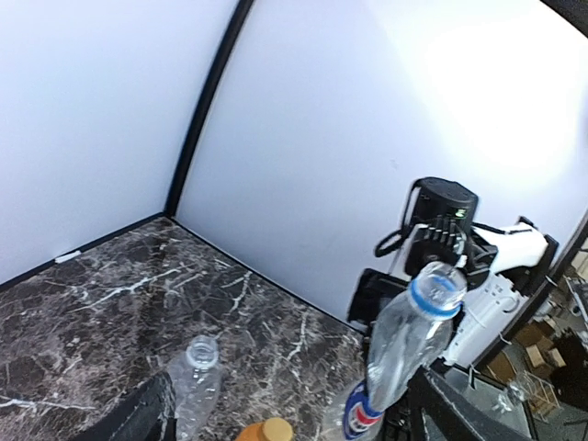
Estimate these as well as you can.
What's farther from the viewpoint: pixel column 139, row 42 or pixel column 331, row 30?
Answer: Pixel column 331, row 30.
Estimate depth: pixel column 343, row 97.
Answer: 0.675 m.
Depth estimate for pixel column 525, row 123, please.
Answer: 0.542 m.
Along the viewing direction, how far away is pixel column 440, row 130?
Answer: 0.621 m.
For this image, determine the depth of pixel column 293, row 44.
Answer: 0.673 m.
